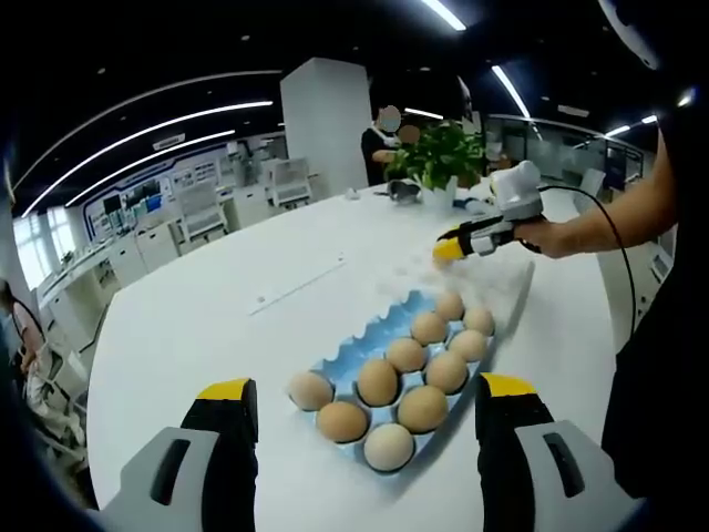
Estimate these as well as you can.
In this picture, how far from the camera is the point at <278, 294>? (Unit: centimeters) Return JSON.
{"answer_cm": 43.8}
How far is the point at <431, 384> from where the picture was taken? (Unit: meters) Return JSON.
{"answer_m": 0.198}
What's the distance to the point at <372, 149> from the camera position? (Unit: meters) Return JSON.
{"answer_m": 1.479}
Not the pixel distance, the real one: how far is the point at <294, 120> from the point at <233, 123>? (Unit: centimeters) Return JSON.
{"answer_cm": 308.2}
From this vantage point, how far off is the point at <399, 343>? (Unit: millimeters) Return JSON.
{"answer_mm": 234}
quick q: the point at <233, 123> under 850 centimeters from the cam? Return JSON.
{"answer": true}
